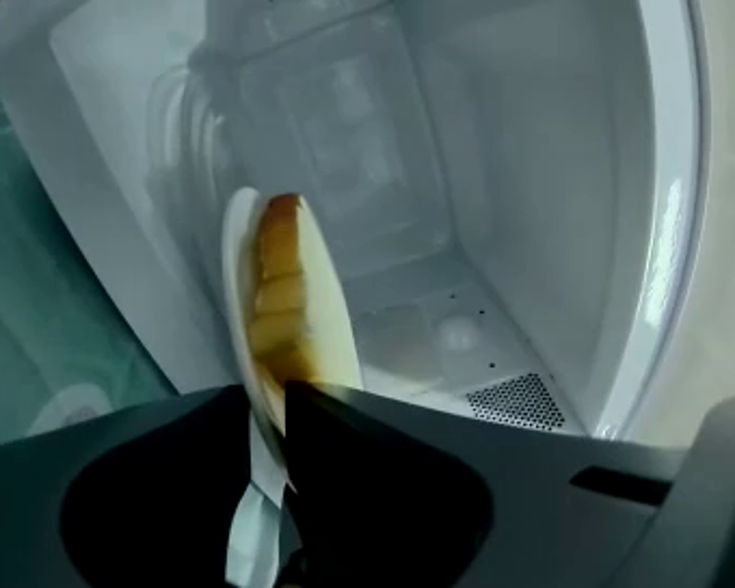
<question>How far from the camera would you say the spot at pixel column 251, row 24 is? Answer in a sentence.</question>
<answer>As far as I can tell, the spot at pixel column 251, row 24 is 19.7 centimeters from the camera.</answer>
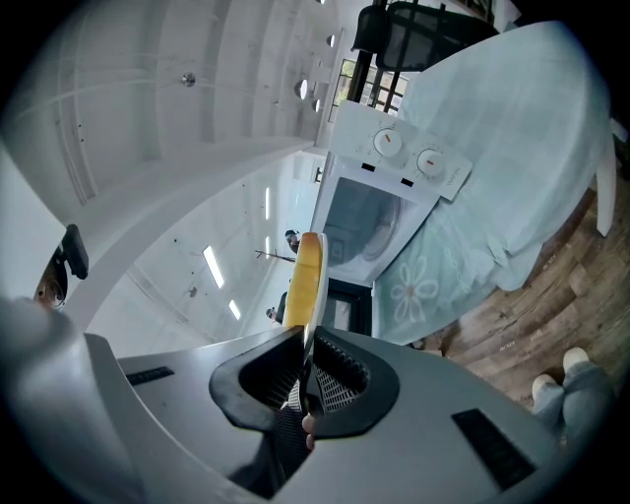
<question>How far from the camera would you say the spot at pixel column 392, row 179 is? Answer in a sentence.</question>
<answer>As far as I can tell, the spot at pixel column 392, row 179 is 23.4 centimeters from the camera.</answer>
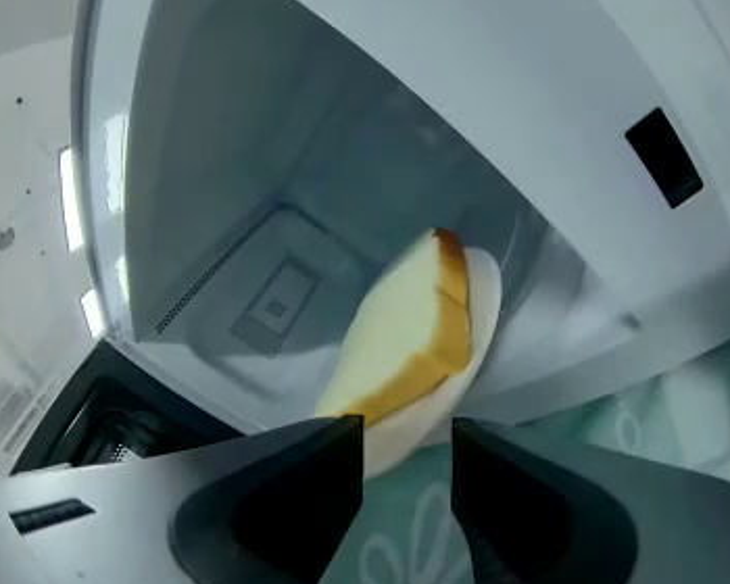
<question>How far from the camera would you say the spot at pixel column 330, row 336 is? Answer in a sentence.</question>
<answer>As far as I can tell, the spot at pixel column 330, row 336 is 35.5 centimeters from the camera.</answer>
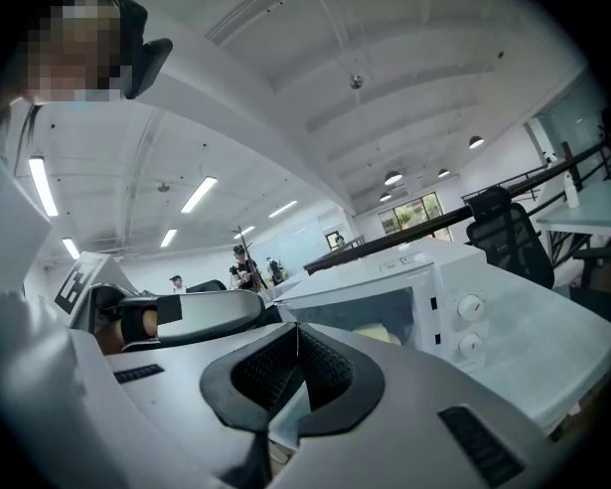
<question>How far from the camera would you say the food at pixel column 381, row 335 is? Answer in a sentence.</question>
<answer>As far as I can tell, the food at pixel column 381, row 335 is 31.1 centimeters from the camera.</answer>
